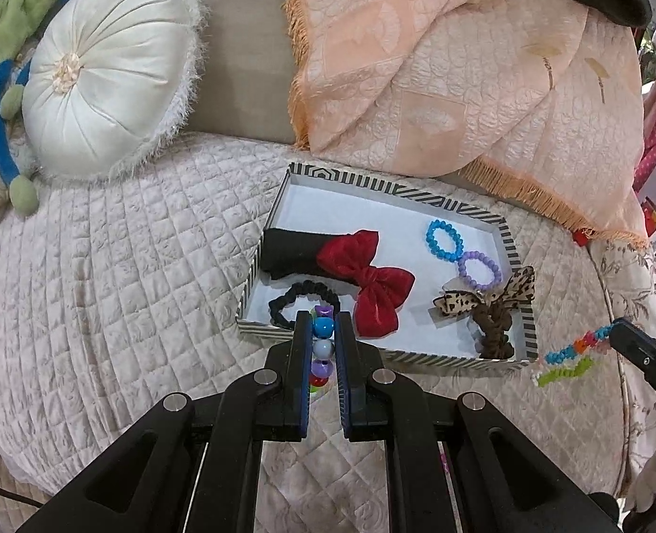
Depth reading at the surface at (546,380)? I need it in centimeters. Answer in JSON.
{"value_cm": 28.4}
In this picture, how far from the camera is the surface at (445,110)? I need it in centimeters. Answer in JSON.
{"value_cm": 36.5}
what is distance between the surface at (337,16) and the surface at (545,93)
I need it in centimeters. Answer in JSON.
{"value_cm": 34.2}
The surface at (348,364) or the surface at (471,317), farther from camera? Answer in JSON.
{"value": "surface at (471,317)"}
